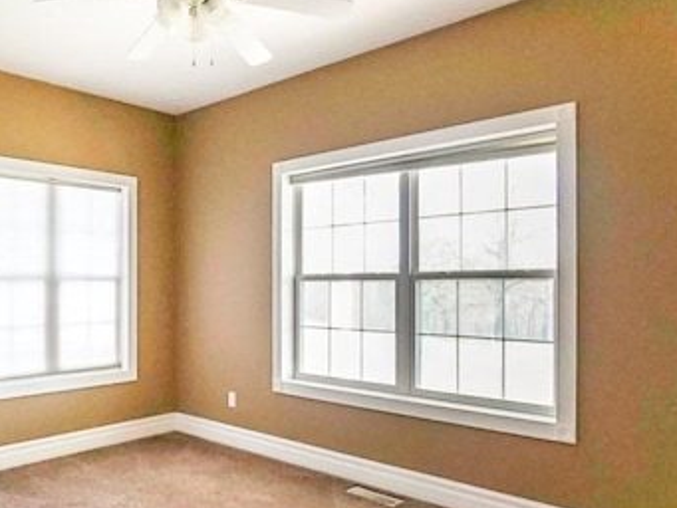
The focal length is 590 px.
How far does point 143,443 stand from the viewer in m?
4.63

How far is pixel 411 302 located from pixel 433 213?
0.59m

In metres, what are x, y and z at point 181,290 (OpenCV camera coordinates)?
(-1.43, 0.34, 5.17)

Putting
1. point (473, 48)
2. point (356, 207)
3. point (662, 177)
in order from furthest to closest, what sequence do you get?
point (356, 207) → point (473, 48) → point (662, 177)

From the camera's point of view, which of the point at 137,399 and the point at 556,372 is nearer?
the point at 556,372

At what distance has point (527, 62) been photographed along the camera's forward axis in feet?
10.9

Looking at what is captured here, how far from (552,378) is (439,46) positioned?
204cm

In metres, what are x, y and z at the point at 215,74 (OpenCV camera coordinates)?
(-0.92, -1.31, 4.29)

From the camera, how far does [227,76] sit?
4.35 meters

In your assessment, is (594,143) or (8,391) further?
(8,391)

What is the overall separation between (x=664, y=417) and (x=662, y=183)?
42.8 inches

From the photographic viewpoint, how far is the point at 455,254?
3695 millimetres

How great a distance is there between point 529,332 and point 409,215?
1.05 m

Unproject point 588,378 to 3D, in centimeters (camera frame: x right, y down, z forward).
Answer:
(124, 63, 306)

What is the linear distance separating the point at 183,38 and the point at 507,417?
2900 mm

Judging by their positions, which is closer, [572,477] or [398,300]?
[572,477]

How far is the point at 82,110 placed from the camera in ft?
15.0

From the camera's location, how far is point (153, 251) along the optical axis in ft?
16.6

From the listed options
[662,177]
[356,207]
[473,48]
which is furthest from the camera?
[356,207]

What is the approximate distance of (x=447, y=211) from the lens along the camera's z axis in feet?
12.3

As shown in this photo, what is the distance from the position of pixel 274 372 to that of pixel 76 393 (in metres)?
1.59

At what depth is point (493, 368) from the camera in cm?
349

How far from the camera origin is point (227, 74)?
4303 millimetres
